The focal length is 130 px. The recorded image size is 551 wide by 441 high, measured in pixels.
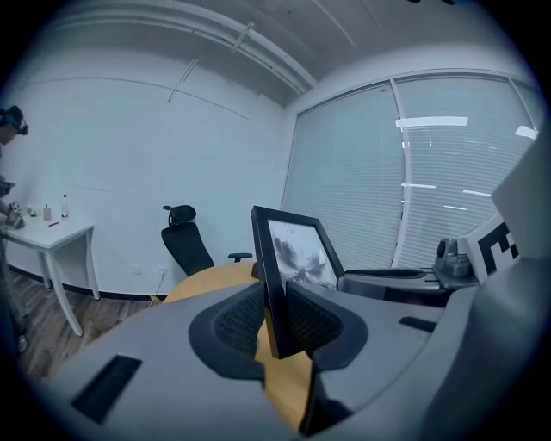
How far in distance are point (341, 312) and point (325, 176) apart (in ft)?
4.278

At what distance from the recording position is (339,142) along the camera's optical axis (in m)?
1.086

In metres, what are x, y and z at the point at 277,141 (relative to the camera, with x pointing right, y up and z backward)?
(0.017, 1.157, -1.782)

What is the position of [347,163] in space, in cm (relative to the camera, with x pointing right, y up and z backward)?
(62.8, 49.5, -102.2)

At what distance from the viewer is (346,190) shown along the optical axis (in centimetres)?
101.7

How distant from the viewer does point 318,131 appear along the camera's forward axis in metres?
1.286

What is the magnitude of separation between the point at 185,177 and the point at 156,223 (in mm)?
551

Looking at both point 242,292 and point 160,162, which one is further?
point 160,162

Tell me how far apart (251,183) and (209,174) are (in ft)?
1.737

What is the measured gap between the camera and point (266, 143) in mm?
1676

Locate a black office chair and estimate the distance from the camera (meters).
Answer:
[182, 238], 1.016 meters

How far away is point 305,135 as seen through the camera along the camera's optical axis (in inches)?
56.83

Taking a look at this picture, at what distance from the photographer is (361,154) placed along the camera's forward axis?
36.46 inches

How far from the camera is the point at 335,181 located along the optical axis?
1108 mm

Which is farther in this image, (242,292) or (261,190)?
(261,190)

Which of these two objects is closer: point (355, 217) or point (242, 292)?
point (242, 292)

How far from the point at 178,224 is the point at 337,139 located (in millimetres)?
1724

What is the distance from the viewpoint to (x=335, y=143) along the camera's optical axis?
112.4cm
